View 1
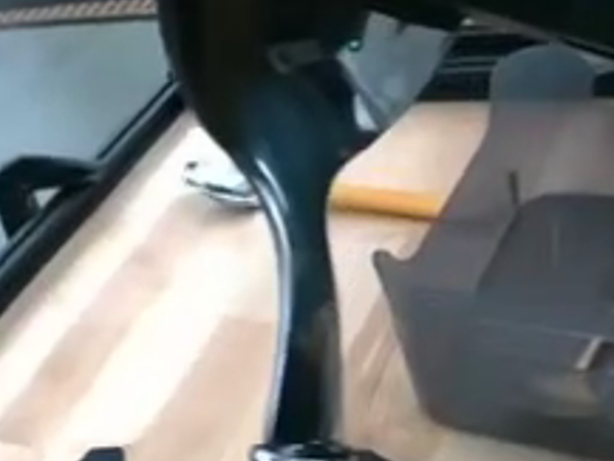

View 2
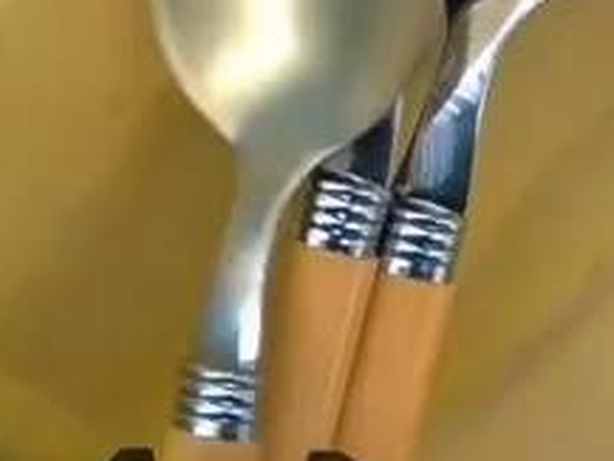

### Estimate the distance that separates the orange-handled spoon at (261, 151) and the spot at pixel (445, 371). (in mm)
79 millimeters

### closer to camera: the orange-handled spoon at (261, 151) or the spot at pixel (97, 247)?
The orange-handled spoon at (261, 151)

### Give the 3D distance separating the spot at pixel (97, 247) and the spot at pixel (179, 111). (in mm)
27 millimeters

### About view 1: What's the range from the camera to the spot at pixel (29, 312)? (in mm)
520 millimeters

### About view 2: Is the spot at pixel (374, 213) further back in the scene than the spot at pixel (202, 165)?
No

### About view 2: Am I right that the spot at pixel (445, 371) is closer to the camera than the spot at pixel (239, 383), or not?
No

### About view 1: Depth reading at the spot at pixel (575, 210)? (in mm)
503 millimeters

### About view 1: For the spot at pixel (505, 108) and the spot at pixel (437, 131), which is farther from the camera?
The spot at pixel (437, 131)

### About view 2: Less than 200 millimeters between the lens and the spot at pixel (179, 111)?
Yes

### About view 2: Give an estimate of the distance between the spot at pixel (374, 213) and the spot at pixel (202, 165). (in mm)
39 millimeters

